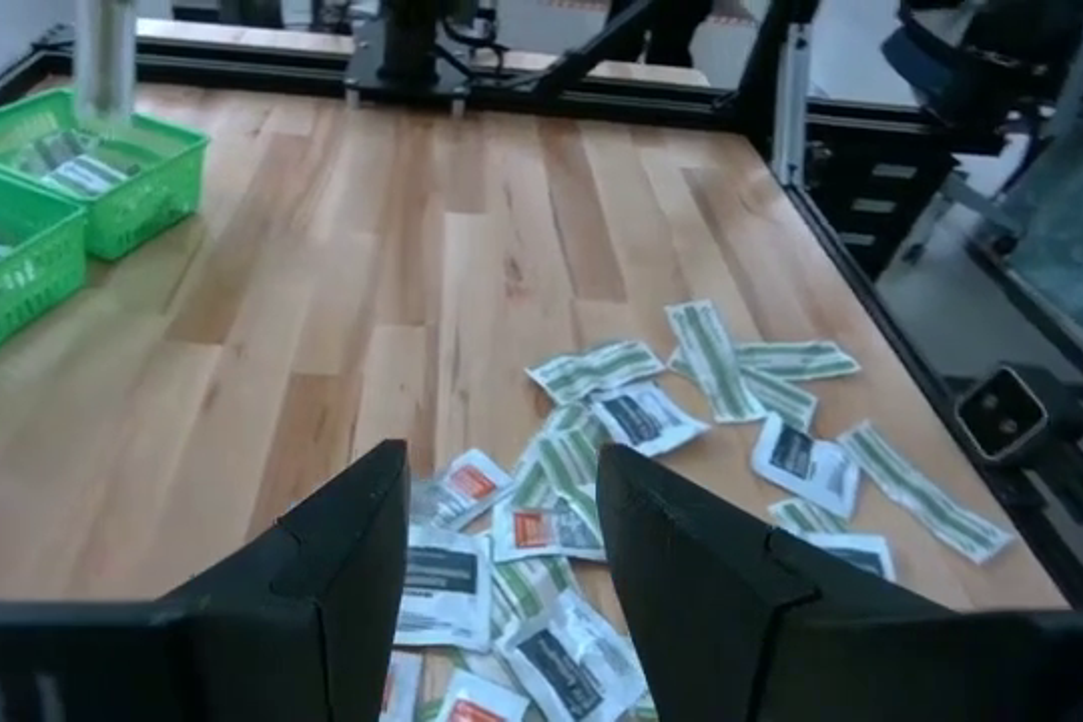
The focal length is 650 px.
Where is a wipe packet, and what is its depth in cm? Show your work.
Pixel: (444, 612)
Edges: (442, 644), (451, 532)
Size in the image = sqrt((451 - 442)^2 + (644 - 532)^2) = 112 px
Real size: about 5.2 cm
Depth = focal length * real size / size in the image = 650 * 5.2 / 112 = 30.2 cm
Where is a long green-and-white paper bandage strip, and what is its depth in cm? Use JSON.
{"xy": [586, 372], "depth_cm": 40.3}
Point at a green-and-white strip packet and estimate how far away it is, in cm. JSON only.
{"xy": [975, 538], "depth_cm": 33.7}
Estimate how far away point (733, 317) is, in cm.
45.7
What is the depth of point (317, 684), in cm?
5.5
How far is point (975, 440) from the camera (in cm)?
37.4
